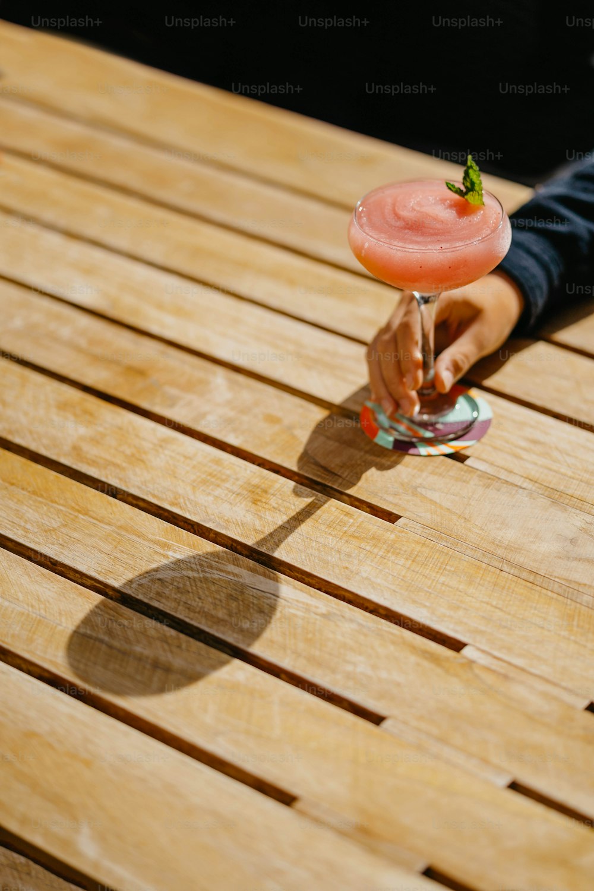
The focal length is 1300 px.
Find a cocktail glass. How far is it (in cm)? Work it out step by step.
Location: (428, 267)
Edges: (425, 180), (437, 438)
Size in the image = sqrt((437 - 425)^2 + (438 - 180)^2) = 258 px
Real size ≈ 16.9 cm
Depth = focal length * real size / size in the image = 1300 * 16.9 / 258 = 85.2 cm
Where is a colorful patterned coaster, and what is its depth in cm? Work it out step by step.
Location: (433, 443)
Edges: (365, 432), (490, 420)
Size in the image = sqrt((490 - 365)^2 + (432 - 420)^2) = 126 px
Real size ≈ 8.9 cm
Depth = focal length * real size / size in the image = 1300 * 8.9 / 126 = 91.8 cm
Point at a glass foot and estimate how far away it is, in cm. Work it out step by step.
Location: (431, 420)
Edges: (378, 426), (477, 414)
Size in the image = sqrt((477 - 378)^2 + (426 - 414)^2) = 100 px
Real size ≈ 7.0 cm
Depth = focal length * real size / size in the image = 1300 * 7.0 / 100 = 91.0 cm
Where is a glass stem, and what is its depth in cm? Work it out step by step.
Location: (427, 340)
Edges: (426, 294), (427, 395)
Size in the image = sqrt((427 - 426)^2 + (395 - 294)^2) = 101 px
Real size ≈ 7.1 cm
Depth = focal length * real size / size in the image = 1300 * 7.1 / 101 = 91.4 cm
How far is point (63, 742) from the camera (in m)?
0.737
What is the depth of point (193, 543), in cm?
83.4
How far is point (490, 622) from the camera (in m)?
0.788
